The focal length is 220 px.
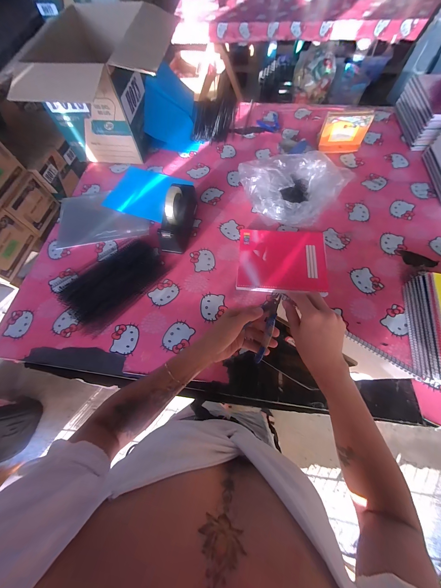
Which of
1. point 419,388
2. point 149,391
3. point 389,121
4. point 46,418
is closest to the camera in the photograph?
point 149,391

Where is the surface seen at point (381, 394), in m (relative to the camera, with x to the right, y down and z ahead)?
(0.384, 0.240, 0.526)

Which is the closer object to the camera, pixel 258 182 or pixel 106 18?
pixel 258 182

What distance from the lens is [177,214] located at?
68.2 cm

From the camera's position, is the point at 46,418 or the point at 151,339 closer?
the point at 151,339

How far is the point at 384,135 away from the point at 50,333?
1.410m

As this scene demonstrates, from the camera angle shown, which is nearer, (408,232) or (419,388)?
(419,388)

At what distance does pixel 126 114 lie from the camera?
2.476ft

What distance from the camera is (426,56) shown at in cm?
138.7

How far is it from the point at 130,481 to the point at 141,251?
59.3cm

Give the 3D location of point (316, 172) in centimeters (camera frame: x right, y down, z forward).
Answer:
(30.9, -39.1, 71.3)

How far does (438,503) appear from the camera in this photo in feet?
3.899

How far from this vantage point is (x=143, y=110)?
0.866 m

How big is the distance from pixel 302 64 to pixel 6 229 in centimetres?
259.0

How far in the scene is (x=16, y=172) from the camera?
160.7 centimetres

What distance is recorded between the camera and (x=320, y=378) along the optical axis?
0.338 metres

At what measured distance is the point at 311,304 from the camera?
35.0 cm

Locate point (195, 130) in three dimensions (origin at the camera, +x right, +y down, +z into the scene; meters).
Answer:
(-0.108, -0.694, 0.940)

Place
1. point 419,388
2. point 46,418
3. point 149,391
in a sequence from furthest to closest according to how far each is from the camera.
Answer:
point 46,418 → point 419,388 → point 149,391

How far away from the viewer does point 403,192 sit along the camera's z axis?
77.1 cm

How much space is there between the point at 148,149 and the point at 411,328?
3.646 ft

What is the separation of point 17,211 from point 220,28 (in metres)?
1.963

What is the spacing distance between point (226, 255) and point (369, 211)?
1.682 ft
